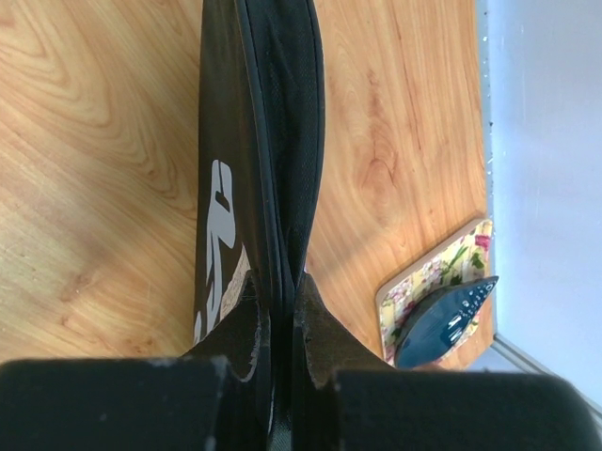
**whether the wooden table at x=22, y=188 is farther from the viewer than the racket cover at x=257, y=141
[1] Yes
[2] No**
1

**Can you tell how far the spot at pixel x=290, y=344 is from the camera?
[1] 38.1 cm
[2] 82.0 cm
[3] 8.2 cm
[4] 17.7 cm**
3

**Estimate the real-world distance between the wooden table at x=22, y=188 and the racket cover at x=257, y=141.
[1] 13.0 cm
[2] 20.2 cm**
2

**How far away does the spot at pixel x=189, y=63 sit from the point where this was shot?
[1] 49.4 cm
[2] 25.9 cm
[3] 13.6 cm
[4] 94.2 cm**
2

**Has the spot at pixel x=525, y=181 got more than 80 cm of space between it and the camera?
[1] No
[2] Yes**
1

